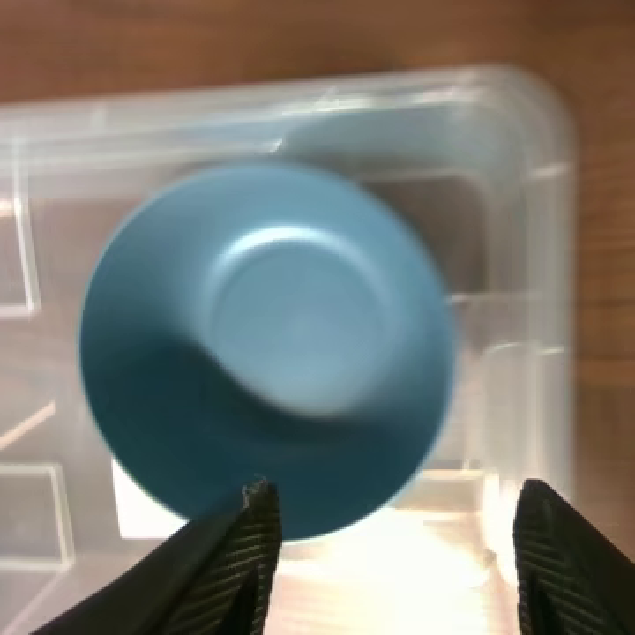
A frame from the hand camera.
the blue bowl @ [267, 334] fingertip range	23.5 centimetres
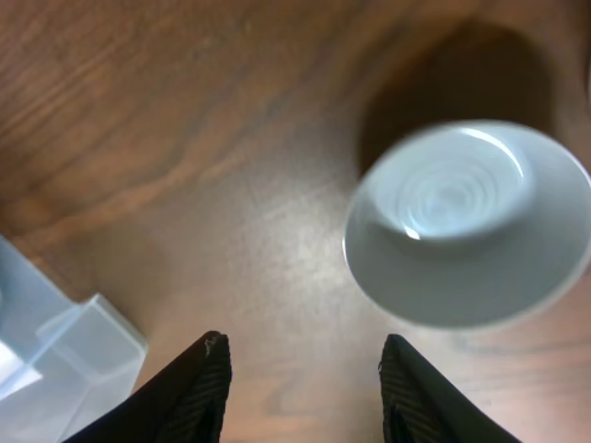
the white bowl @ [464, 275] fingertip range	18.1 centimetres
